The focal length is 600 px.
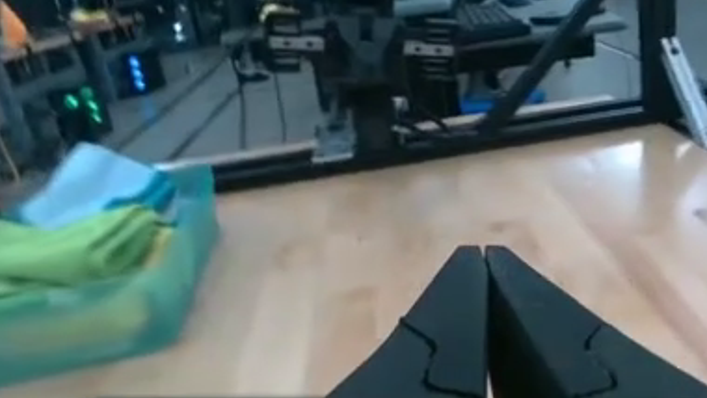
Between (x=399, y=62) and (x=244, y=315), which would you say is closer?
(x=244, y=315)

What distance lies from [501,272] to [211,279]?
49.1cm

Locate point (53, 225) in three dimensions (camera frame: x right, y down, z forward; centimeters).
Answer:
(-24.9, 2.2, 53.8)

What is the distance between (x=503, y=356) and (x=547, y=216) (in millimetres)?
480

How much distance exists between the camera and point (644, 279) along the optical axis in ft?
1.369

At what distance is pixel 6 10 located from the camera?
392.7 centimetres

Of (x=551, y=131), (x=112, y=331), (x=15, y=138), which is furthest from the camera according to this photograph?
(x=15, y=138)

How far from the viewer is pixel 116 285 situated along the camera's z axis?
446 mm

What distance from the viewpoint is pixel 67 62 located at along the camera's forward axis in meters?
4.287

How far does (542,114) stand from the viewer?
0.774 metres

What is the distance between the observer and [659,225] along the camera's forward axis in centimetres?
48.3

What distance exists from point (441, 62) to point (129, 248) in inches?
12.58

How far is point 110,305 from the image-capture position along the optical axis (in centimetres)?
44.9

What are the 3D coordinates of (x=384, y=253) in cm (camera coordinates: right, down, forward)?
(2.9, 4.8, 53.6)

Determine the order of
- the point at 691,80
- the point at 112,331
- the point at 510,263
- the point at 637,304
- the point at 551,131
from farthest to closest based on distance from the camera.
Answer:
the point at 551,131 → the point at 691,80 → the point at 112,331 → the point at 637,304 → the point at 510,263

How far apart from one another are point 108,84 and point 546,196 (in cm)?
431.8

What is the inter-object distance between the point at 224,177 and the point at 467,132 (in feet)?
1.007

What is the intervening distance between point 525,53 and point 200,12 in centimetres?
380.9

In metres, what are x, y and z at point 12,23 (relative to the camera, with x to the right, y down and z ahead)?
(-2.081, -1.088, 3.925)

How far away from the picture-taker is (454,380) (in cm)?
6.1

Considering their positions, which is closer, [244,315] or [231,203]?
[244,315]

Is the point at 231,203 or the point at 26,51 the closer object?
the point at 231,203

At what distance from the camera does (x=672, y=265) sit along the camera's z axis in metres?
0.427
